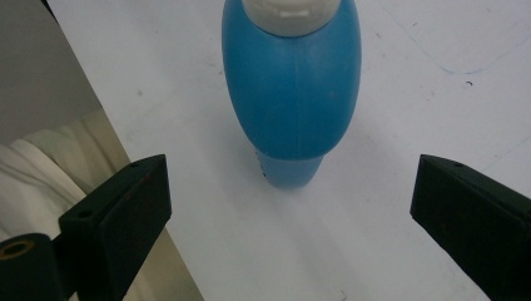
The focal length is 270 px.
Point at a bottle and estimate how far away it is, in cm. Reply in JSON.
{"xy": [291, 88], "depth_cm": 9.0}
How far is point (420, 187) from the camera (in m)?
0.093
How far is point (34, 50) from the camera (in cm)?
114.7
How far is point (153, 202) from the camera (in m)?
0.084
